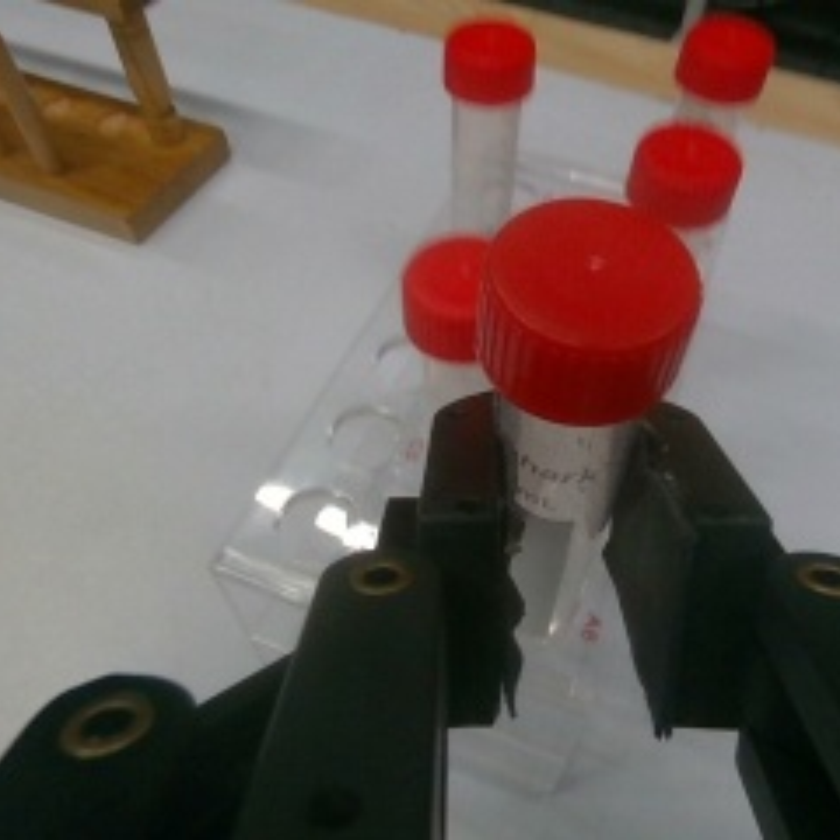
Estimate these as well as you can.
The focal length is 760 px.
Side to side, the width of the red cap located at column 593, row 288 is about 16 millimetres.
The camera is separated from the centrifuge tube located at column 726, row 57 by 169 millimetres.
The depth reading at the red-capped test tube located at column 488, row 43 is 167 millimetres.
